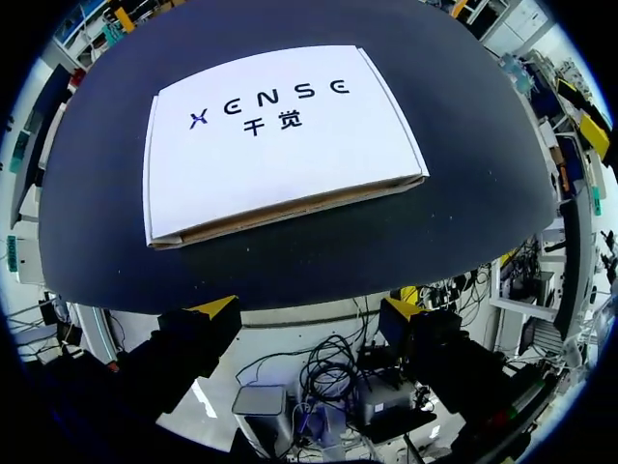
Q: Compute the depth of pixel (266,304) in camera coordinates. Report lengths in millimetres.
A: It's about 147 millimetres away.
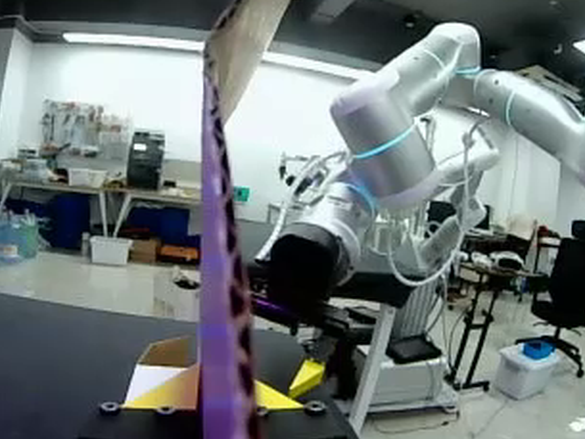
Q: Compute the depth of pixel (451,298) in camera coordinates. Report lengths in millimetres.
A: It's about 4256 millimetres away.
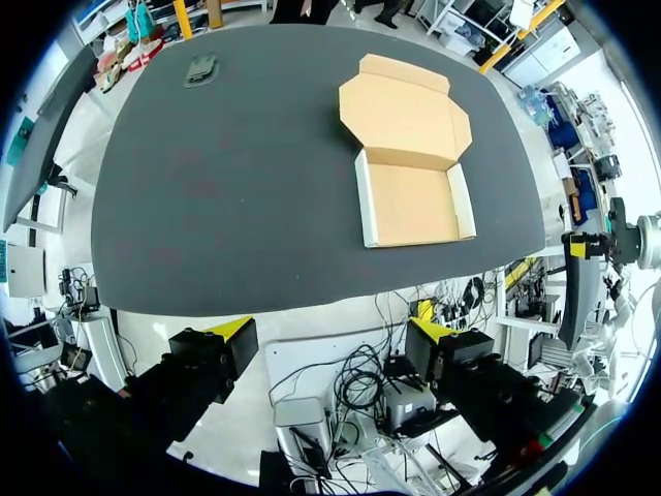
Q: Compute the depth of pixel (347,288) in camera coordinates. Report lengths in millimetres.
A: It's about 311 millimetres away.
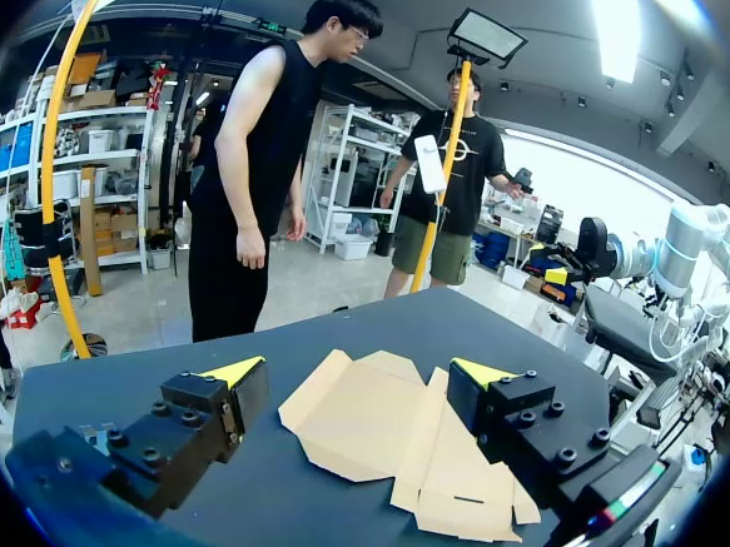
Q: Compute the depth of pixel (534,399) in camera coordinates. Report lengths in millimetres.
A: It's about 66 millimetres away.
